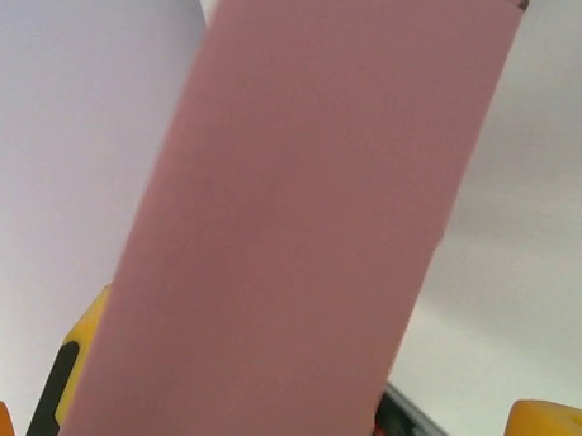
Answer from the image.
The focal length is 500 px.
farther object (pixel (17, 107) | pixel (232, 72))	pixel (17, 107)
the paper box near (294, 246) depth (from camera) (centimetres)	7.7
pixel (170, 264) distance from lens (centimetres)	7.2
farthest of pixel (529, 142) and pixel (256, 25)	pixel (529, 142)
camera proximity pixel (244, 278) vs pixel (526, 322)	pixel (244, 278)
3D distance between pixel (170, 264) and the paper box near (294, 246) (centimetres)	1.9
